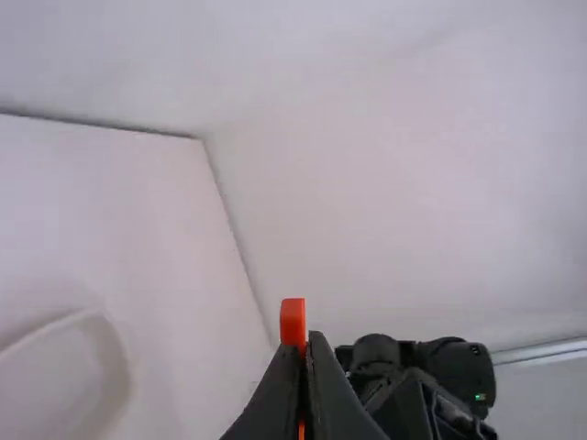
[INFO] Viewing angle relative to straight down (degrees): 76
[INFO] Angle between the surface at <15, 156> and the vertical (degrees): 90
